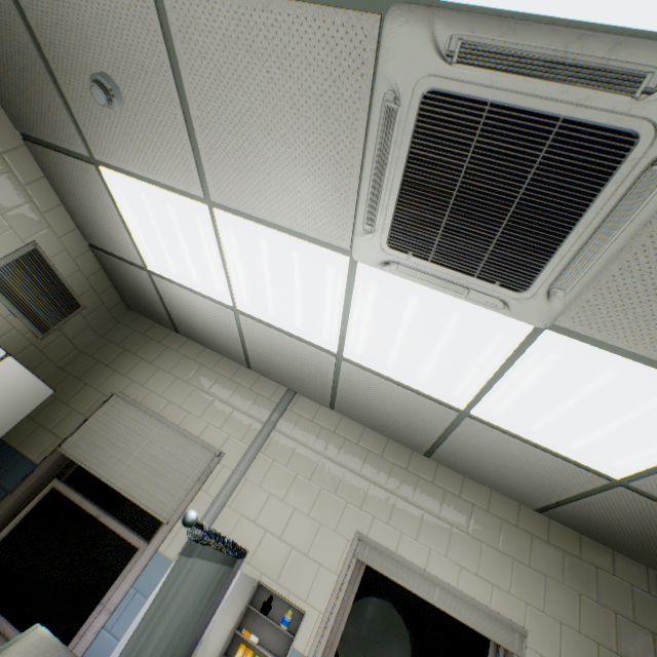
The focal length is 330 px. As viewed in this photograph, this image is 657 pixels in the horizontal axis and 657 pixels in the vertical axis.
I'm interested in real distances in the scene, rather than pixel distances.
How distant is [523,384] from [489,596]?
1.83 m

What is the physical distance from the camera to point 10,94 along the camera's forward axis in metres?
2.22

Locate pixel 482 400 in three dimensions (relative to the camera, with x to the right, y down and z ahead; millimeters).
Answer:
(1021, 478, 2170)

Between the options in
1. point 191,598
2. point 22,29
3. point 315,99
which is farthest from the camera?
point 22,29

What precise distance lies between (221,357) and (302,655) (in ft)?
8.58

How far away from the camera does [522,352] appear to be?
177 cm

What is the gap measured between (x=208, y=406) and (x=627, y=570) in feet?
12.7

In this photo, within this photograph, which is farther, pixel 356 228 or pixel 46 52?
pixel 46 52

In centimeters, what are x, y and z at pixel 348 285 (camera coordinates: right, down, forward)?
(12, -26, 202)

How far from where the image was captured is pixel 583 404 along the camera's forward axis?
71.1 inches

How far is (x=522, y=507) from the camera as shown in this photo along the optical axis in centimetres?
291

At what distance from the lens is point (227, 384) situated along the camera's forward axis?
3.50 m

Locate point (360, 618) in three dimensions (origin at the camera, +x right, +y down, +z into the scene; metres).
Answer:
(0.25, 2.23, 2.52)

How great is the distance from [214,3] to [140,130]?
0.92 meters

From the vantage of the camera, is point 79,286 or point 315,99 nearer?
point 315,99

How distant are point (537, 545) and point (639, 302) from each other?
7.99 ft

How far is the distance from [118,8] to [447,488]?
3.81 meters

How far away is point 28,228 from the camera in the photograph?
2.79 metres

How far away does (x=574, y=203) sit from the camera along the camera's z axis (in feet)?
3.69

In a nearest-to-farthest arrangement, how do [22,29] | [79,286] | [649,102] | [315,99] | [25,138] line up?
[649,102] → [315,99] → [22,29] → [25,138] → [79,286]

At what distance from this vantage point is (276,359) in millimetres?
3143

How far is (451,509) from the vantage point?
2.87 metres
